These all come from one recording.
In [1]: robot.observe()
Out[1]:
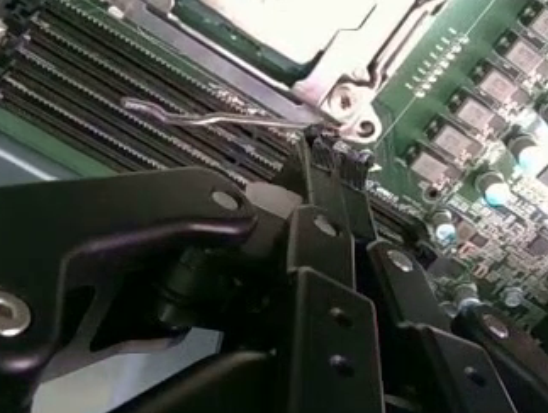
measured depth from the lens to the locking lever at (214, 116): 7.9 inches
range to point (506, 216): 8.7 inches
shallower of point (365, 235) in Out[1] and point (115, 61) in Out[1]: Point (365, 235) in Out[1]
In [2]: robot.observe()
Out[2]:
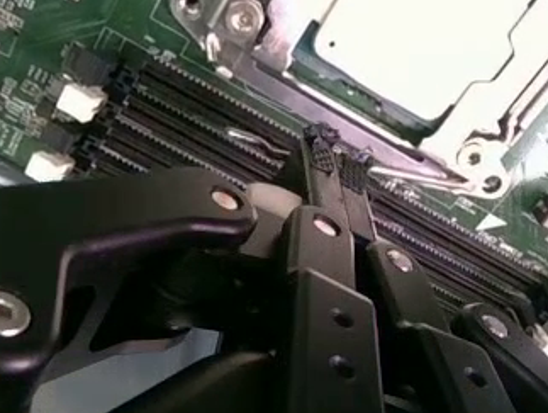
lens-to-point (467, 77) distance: 6.5 inches
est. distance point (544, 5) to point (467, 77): 0.9 inches
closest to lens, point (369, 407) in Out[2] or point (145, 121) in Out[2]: Point (369, 407) in Out[2]
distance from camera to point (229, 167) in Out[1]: 8.2 inches
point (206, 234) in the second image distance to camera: 4.1 inches
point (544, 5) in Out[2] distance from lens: 6.1 inches
